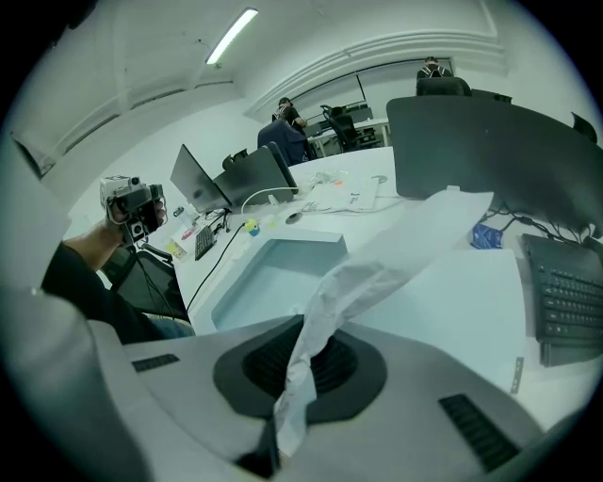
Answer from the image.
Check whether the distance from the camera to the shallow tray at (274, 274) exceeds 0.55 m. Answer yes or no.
no

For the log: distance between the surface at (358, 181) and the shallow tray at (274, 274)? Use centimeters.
About 44.5 cm apart.

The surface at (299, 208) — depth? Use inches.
Its depth is about 20.0 in.

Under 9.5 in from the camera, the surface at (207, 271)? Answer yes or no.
no

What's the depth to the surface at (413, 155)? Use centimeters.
Somewhere near 24.1 cm.

